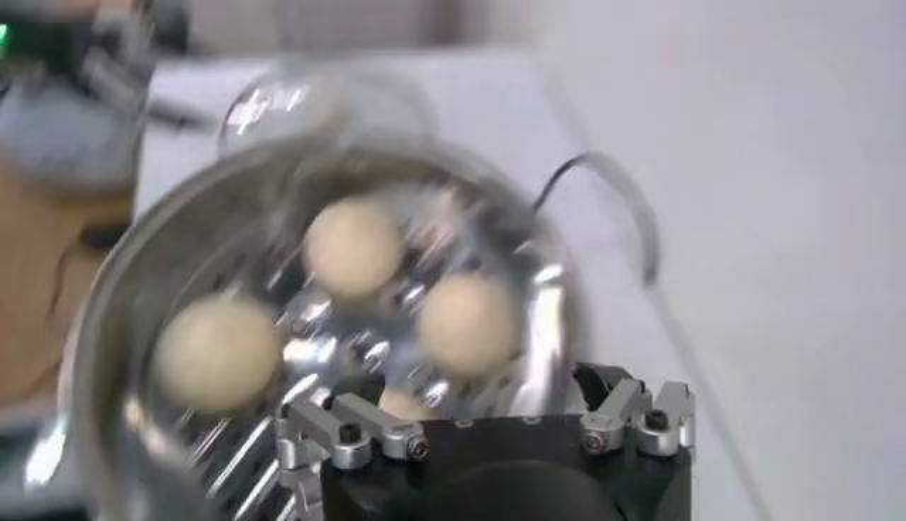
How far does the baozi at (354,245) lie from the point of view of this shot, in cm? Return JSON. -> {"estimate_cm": 34.4}
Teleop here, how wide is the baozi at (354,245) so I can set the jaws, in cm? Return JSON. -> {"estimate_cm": 7.6}
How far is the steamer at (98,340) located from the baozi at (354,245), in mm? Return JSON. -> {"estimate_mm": 163}
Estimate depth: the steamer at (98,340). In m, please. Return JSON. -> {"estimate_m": 0.264}
